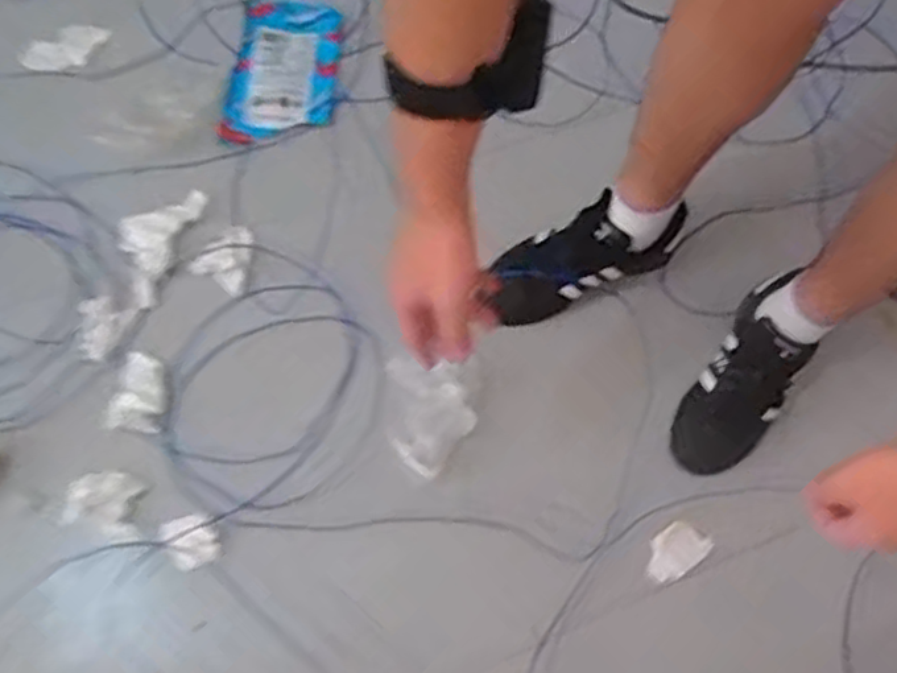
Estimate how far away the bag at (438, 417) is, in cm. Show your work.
Edges: (437, 363), (436, 476)
Actual size ≈ 13.3 cm
Size in pixels = √((437 - 436)² + (476 - 363)²) = 113 px
Focal length ≈ 850 px
Distance from the camera = focal length · actual size / size in pixels = 850 · 13.3 / 113 = 100.0 cm
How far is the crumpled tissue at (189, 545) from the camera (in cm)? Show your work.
Edges: (168, 555), (217, 532)
Actual size ≈ 5.9 cm
Size in pixels = √((217 - 168)² + (555 - 532)²) = 54 px
Distance from the camera = focal length · actual size / size in pixels = 850 · 5.9 / 54 = 92.9 cm
